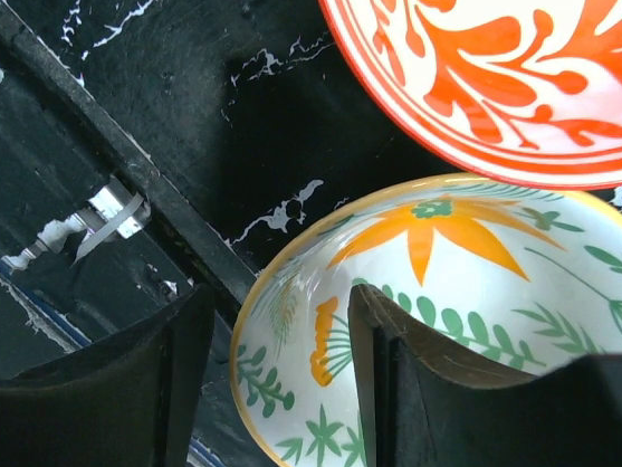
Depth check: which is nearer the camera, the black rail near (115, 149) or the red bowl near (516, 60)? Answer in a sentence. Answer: Looking at the black rail near (115, 149) and the red bowl near (516, 60), the camera sits closer to the red bowl.
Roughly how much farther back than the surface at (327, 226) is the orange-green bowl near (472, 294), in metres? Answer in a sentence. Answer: The difference in camera distance, the orange-green bowl near (472, 294) minus the surface at (327, 226), is 0.047 meters.
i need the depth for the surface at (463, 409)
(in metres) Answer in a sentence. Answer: The camera sees the surface at (463, 409) at a depth of 0.057 meters.
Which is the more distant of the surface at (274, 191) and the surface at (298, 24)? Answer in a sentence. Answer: Of the surface at (274, 191) and the surface at (298, 24), the camera is farther from the surface at (274, 191).
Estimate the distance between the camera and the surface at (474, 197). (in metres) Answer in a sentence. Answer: The distance from the camera to the surface at (474, 197) is 0.118 meters.
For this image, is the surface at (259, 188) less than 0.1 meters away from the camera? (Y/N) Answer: N.
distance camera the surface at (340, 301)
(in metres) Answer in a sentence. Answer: The distance between the lens and the surface at (340, 301) is 0.154 meters.
